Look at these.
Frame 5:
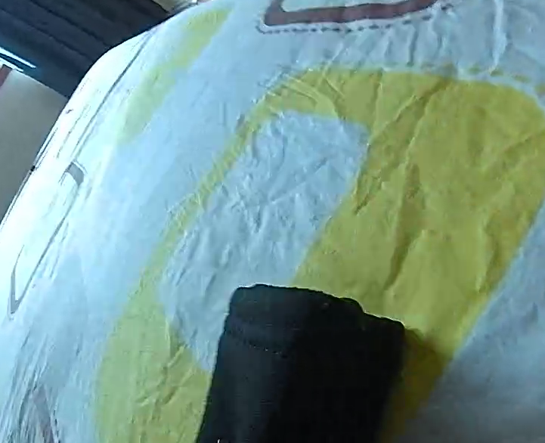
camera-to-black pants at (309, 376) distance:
11.7 cm
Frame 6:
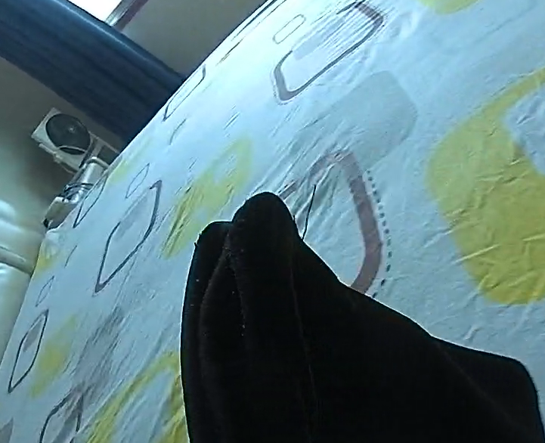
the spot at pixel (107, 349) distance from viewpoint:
72.7 cm
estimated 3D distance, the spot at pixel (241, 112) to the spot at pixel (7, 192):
209.8 cm
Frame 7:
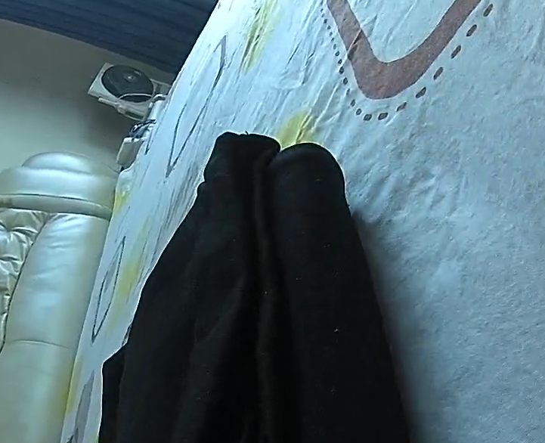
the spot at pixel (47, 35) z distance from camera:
277.3 cm
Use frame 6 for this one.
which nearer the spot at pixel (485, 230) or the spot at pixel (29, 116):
the spot at pixel (485, 230)
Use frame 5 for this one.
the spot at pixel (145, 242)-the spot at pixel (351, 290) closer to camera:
the spot at pixel (351, 290)
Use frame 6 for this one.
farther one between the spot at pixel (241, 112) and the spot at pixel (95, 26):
the spot at pixel (95, 26)
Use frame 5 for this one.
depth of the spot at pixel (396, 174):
18.8 cm
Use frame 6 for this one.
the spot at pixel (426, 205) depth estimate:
39.1 cm
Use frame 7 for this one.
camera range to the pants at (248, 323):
13.7 cm
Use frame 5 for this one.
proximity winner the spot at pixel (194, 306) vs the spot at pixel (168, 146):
the spot at pixel (194, 306)
